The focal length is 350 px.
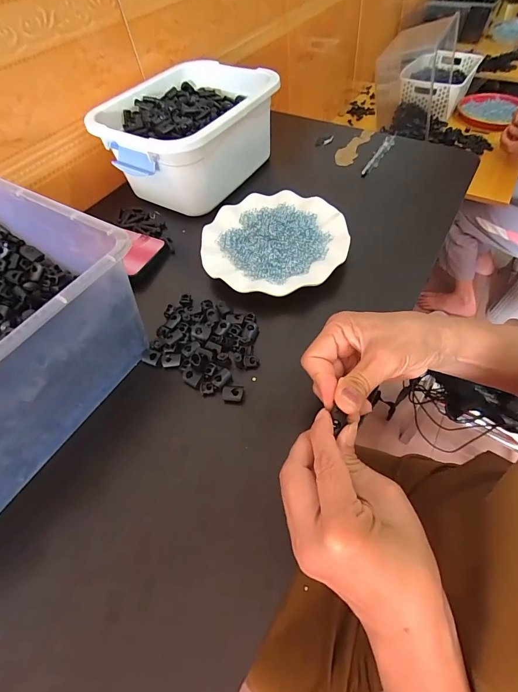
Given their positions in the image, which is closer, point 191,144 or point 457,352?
point 457,352

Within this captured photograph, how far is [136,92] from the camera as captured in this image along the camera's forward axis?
1.563 feet

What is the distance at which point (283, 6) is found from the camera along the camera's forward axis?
67.5 cm

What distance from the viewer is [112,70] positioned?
46.6cm

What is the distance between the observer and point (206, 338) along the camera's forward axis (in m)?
0.377

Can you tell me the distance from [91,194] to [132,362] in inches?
11.66

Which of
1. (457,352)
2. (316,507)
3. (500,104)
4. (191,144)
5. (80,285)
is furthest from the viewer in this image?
(500,104)

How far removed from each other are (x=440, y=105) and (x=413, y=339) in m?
1.054

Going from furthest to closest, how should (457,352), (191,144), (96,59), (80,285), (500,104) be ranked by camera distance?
1. (500,104)
2. (96,59)
3. (191,144)
4. (457,352)
5. (80,285)

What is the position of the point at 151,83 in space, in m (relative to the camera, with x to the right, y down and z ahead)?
(-0.160, -0.394, 0.489)

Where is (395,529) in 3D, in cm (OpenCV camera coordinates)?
(7.9, 10.3, 20.6)

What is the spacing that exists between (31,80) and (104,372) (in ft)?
1.240

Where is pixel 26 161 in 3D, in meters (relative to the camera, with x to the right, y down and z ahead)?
(-0.296, -0.239, 0.441)

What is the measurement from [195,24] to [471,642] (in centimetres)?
80.9

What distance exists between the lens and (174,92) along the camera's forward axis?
1.684 feet

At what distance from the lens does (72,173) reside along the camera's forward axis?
482 millimetres

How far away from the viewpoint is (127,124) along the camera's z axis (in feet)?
1.528

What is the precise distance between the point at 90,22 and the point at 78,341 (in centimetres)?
43.7

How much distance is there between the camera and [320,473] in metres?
0.219

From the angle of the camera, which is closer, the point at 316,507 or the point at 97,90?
the point at 316,507

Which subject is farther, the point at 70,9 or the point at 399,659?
the point at 70,9

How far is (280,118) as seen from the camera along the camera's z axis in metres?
0.622
